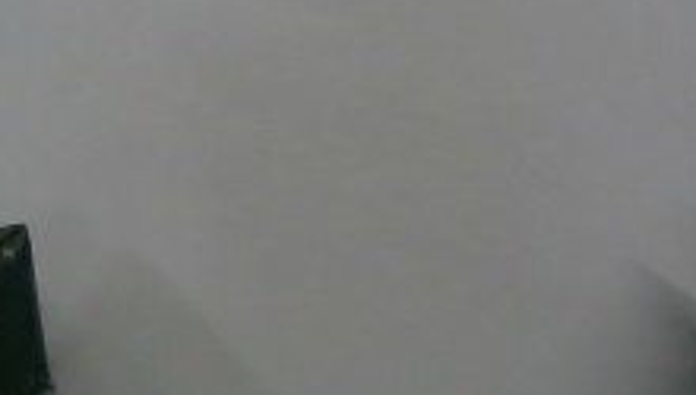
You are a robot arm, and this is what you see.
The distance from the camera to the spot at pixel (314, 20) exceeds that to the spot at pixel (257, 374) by 2.7 centimetres.
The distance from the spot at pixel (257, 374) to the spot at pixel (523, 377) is 4.1 centimetres.
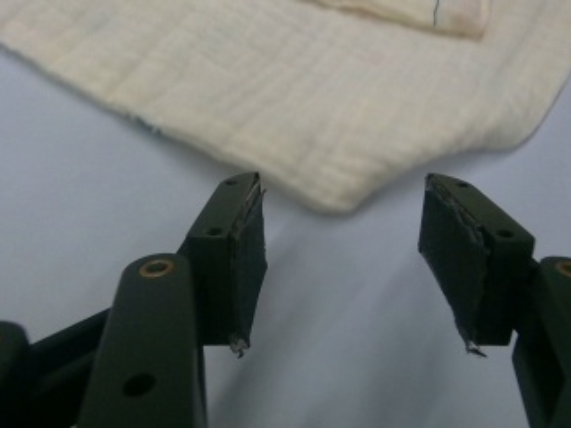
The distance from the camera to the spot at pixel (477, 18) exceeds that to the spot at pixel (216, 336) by 8.1 centimetres.
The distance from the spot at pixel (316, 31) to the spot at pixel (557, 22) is 10.9 centimetres.
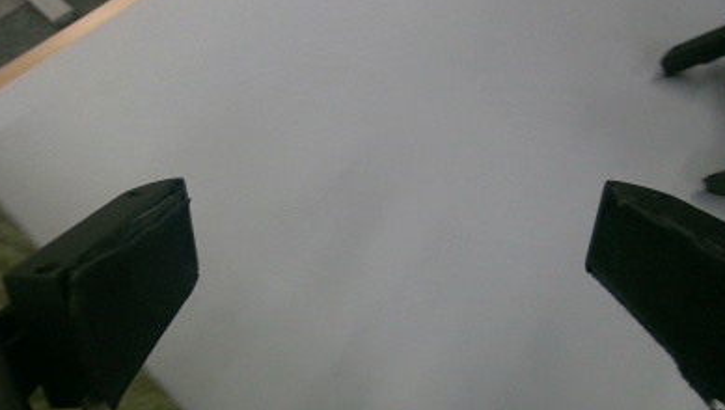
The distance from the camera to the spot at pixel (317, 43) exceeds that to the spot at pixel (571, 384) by 9.5 centimetres.
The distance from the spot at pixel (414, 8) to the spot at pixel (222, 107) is 17.2 centimetres.
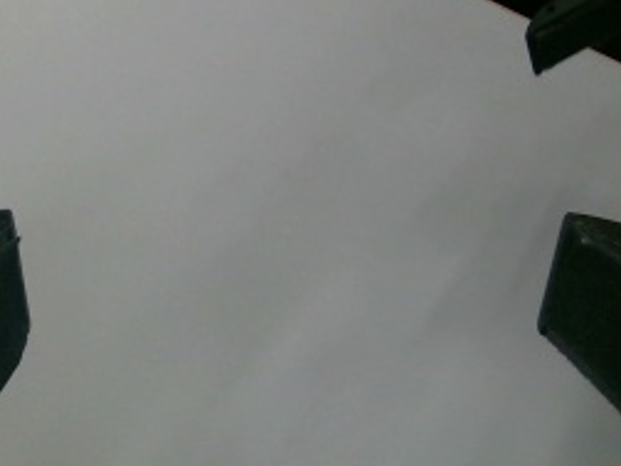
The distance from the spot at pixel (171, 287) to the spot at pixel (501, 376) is 14.9 centimetres.
